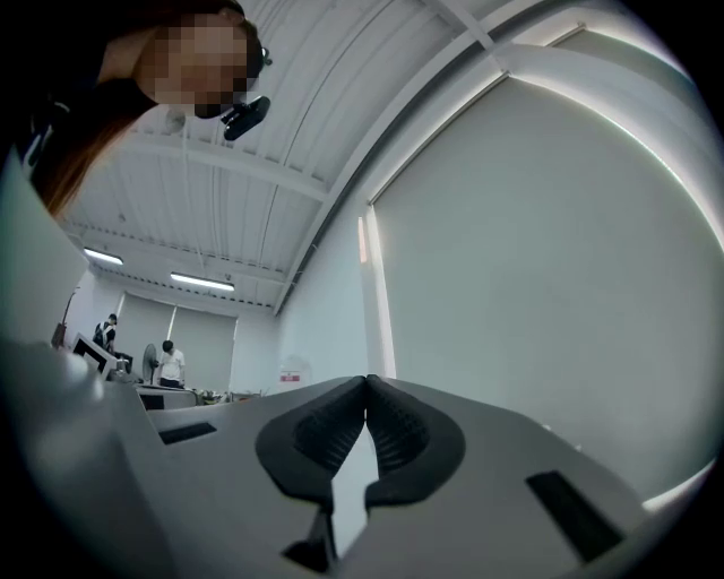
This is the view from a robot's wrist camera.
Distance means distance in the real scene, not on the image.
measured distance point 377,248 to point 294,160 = 1.282 m
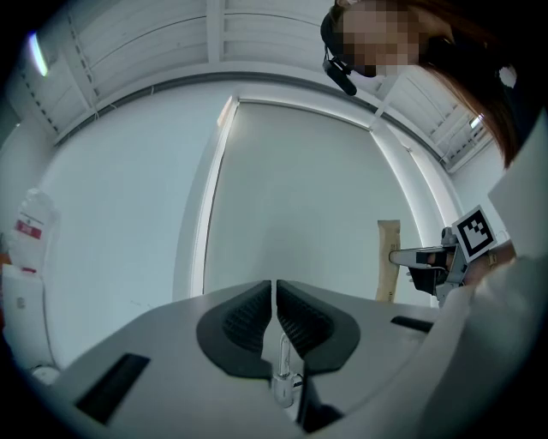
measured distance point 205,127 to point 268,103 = 0.910 m
